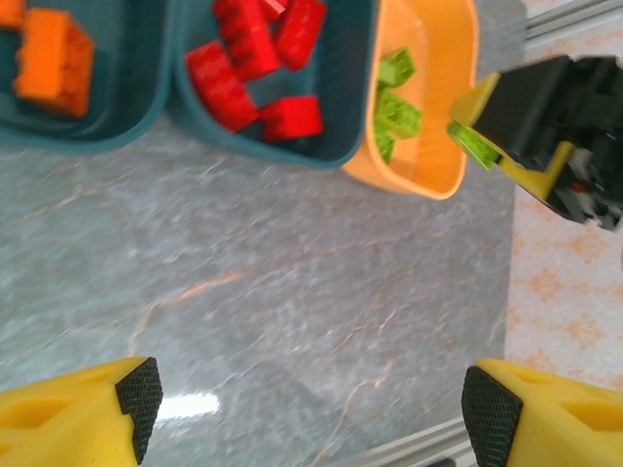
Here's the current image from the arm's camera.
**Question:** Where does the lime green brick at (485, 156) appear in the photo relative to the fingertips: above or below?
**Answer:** above

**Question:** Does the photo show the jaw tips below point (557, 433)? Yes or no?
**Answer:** no

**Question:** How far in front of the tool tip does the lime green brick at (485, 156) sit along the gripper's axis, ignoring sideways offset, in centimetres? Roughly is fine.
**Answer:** ~22 cm

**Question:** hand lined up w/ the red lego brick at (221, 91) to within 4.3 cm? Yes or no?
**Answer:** no

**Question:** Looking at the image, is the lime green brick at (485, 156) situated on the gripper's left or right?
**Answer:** right

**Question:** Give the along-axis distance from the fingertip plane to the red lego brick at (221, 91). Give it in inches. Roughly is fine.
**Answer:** ~9 in

